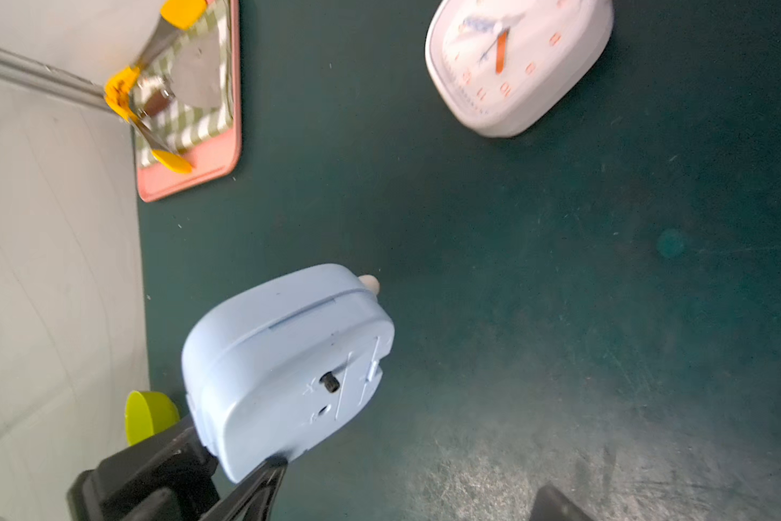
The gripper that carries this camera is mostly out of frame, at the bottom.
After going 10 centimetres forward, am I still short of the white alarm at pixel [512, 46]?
Yes.
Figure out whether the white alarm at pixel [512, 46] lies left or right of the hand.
Right.
